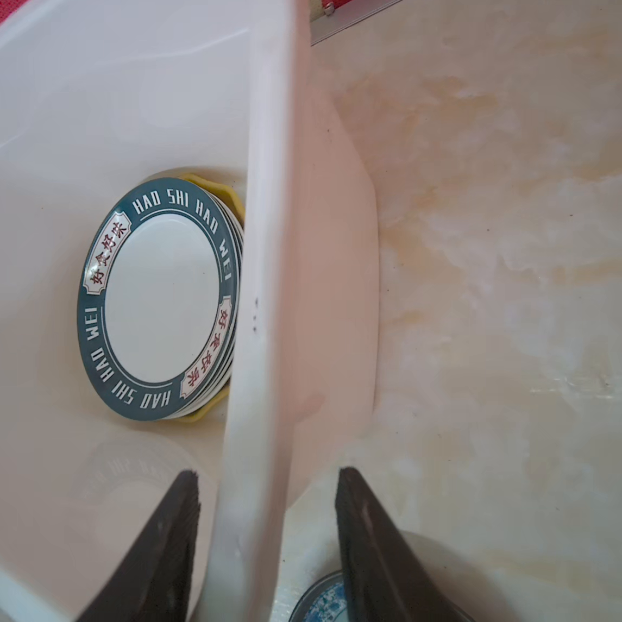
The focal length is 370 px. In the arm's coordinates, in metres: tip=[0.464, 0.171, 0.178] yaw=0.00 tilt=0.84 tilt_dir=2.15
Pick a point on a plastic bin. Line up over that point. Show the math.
Plastic bin: at (135, 80)
Spot straight below the gripper: (263, 495)
Error right in the picture ~ -0.110 m
Error up in the picture ~ 0.187 m
Picture right, in the arm's axes = (cos(yaw), sin(yaw)) = (cos(0.00), sin(0.00)) = (1.000, 0.000)
Picture up, in the arm's axes = (-sin(yaw), cos(yaw)) = (0.000, 1.000)
Move = error right * picture right + error up * picture up = -0.110 * (1.000, 0.000) + 0.187 * (0.000, 1.000) = (-0.110, 0.187) m
Target = tip + move = (0.464, 0.171) + (-0.110, 0.187) = (0.354, 0.358) m
Length of the move = sqrt((-0.110)**2 + 0.187**2) = 0.217 m
Lined up already (within 0.02 m)? 0.217 >= 0.02, so no
